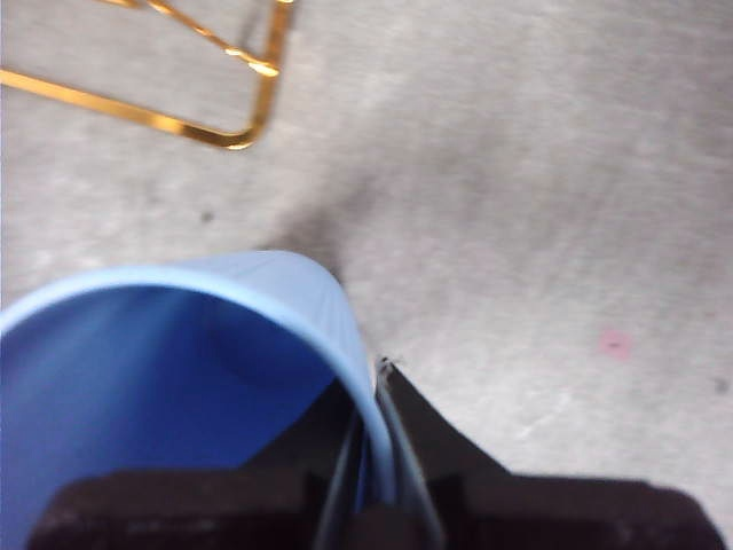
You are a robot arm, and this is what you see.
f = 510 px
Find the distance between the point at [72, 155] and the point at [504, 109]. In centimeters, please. The 3D distance between the point at [72, 155] and the point at [504, 109] comes to 17.5 centimeters.
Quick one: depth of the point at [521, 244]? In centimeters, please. The point at [521, 244] appears at a camera distance of 18.7 centimeters.
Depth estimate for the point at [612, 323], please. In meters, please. The point at [612, 323] lies at roughly 0.184 meters from the camera.
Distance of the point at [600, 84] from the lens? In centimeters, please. From where the picture was taken, the point at [600, 84] is about 18.0 centimeters away.
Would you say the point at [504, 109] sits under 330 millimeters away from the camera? Yes.
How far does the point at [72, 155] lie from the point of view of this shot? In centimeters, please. The point at [72, 155] sits 21.5 centimeters from the camera.
